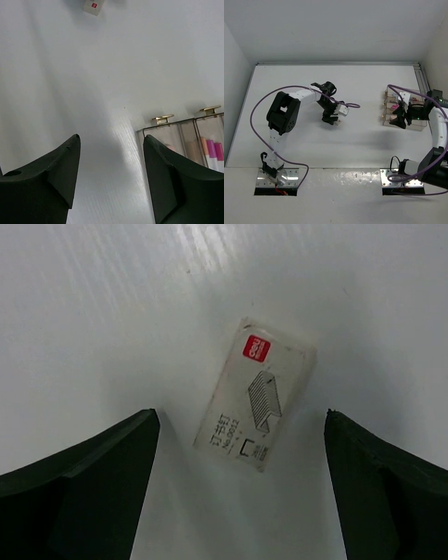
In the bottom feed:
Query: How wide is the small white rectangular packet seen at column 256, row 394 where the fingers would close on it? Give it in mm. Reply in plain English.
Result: The width of the small white rectangular packet seen at column 256, row 394 is 29 millimeters.
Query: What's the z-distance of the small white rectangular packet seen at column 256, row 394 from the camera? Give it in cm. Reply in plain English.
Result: The small white rectangular packet seen at column 256, row 394 lies at roughly 13.8 centimeters from the camera.
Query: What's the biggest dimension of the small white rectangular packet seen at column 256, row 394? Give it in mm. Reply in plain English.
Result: Measured along its longest side, the small white rectangular packet seen at column 256, row 394 is about 53 millimeters.
